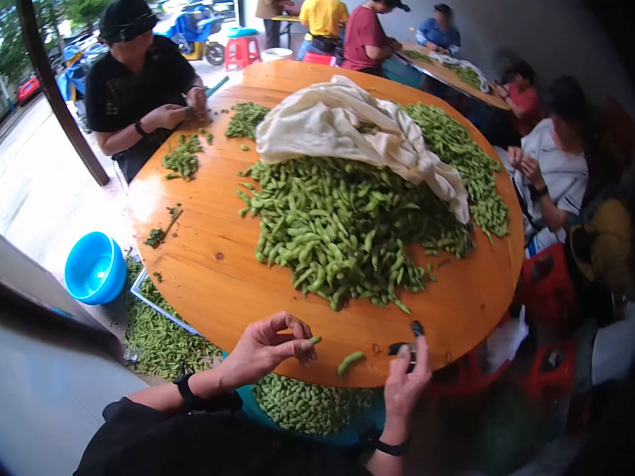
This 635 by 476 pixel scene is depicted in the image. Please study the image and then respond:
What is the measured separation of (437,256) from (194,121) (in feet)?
2.538

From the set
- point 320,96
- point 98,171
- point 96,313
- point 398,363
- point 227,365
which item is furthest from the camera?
point 98,171

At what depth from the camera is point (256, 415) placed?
362 mm

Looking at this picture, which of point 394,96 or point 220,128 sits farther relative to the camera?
point 394,96

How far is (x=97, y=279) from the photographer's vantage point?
0.919m

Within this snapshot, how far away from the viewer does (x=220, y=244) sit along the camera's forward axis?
442 mm

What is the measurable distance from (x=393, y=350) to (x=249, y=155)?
53.7cm

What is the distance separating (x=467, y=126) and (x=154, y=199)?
120.5 cm

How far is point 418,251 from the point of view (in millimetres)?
488

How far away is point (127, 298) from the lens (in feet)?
3.186

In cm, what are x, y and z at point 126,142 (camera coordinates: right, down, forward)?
(-60.5, -30.4, 55.5)

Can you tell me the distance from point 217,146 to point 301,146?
310mm

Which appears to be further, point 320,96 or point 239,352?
point 320,96

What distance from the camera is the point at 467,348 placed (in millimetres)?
396

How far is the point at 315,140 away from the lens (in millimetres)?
391

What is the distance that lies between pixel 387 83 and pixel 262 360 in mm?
1283

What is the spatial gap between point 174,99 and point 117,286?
93.3 centimetres

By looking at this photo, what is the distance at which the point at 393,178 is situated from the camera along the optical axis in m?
0.417

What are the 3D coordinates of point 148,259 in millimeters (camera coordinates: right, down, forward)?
(-337, 49, 402)

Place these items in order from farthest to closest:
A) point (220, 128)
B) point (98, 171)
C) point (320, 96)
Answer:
1. point (98, 171)
2. point (220, 128)
3. point (320, 96)

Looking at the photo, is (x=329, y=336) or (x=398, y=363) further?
(x=329, y=336)

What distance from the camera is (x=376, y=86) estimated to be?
3.510ft

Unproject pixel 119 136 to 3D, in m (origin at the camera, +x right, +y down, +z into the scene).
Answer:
(-0.616, -0.319, 0.526)
